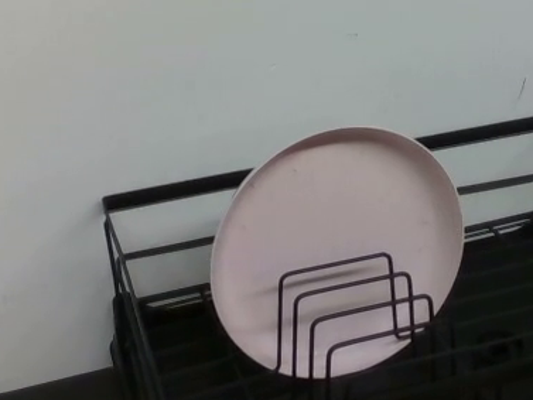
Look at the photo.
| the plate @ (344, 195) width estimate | 20.1 cm. |
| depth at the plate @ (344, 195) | 64.5 cm. |
